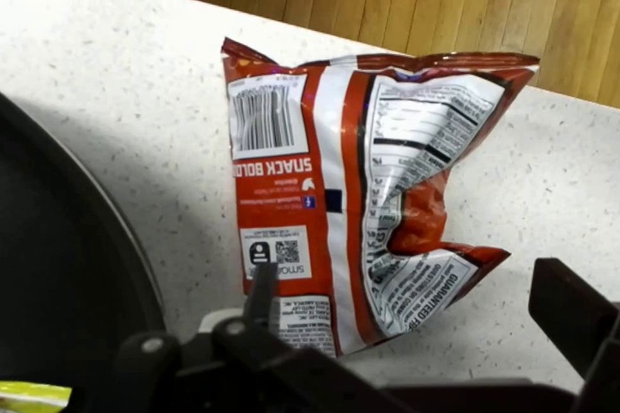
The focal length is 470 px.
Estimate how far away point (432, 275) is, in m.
0.19
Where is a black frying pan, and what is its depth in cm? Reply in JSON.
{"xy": [28, 284], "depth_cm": 21.4}
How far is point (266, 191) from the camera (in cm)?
20.0
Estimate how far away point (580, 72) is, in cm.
121.4
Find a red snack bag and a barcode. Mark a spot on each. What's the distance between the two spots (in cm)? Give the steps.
Red snack bag: at (354, 126), depth ≈ 17.5 cm
Barcode: at (259, 103), depth ≈ 19.5 cm
Offset across the image ≈ 4.0 cm
Depth offset = 19.5 - 17.5 = 2.0 cm
Total distance = √(offset across the image² + depth offset²) = √(4.0² + 2.0²) = 4.5 cm
